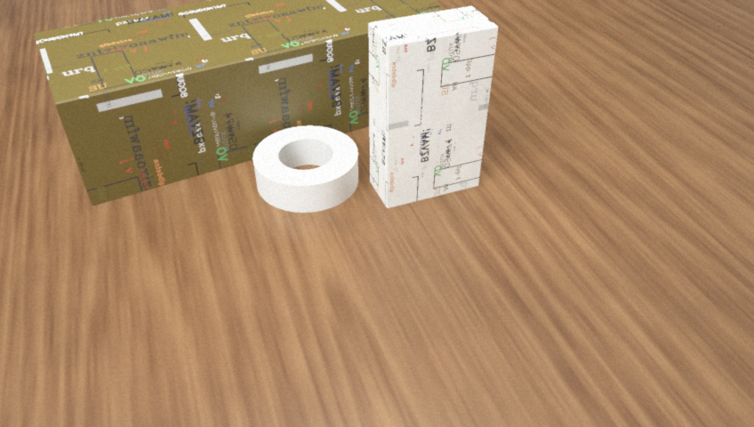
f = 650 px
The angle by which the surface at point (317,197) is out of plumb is 0 deg.
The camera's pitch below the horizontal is 40 deg.
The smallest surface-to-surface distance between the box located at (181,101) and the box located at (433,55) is 5.5 centimeters.
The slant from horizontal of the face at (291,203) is 90 deg.
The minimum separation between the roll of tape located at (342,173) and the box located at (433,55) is 0.7 centimeters.
